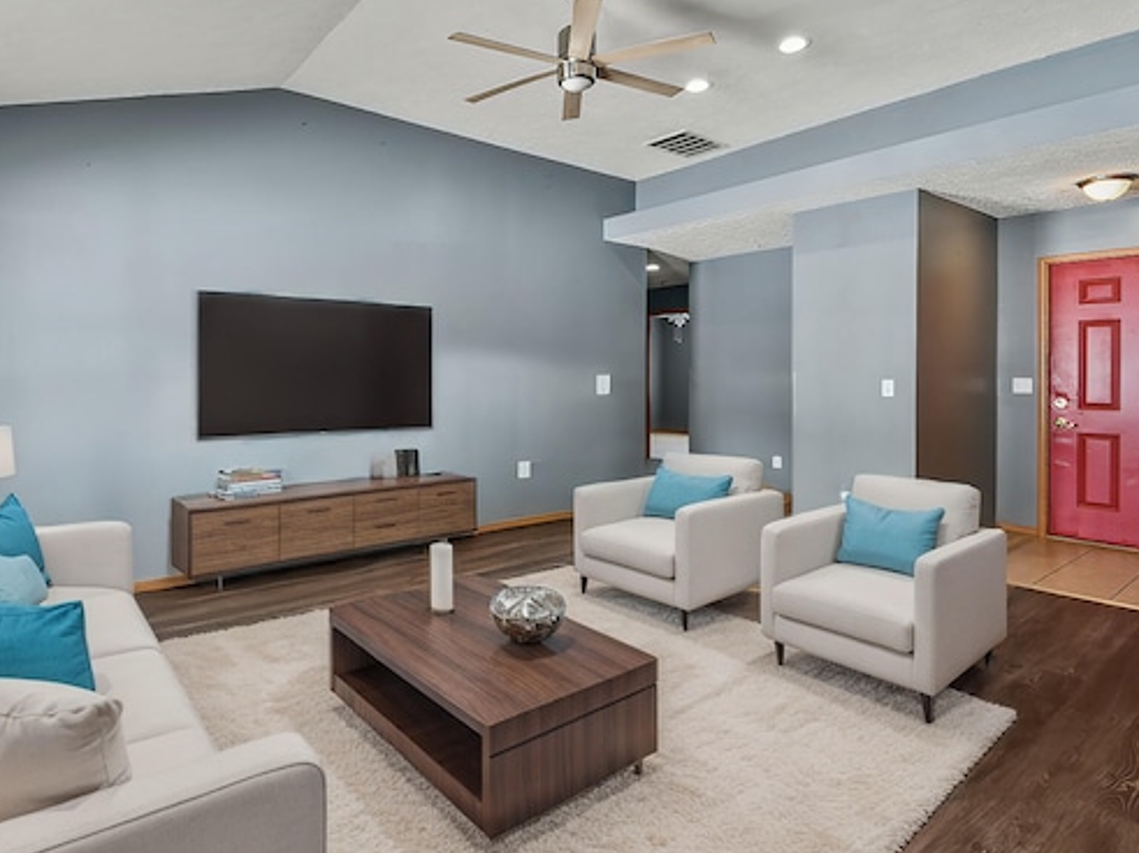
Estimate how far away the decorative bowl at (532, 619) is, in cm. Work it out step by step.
Edge pixels: (489, 610), (566, 610)
Physical span ≈ 24.7 cm
Apparent span = 566 - 489 = 77 px
Focal length ≈ 730 px
Distance from the camera = focal length × physical span / apparent span = 730 × 24.7 / 77 = 234.2 cm
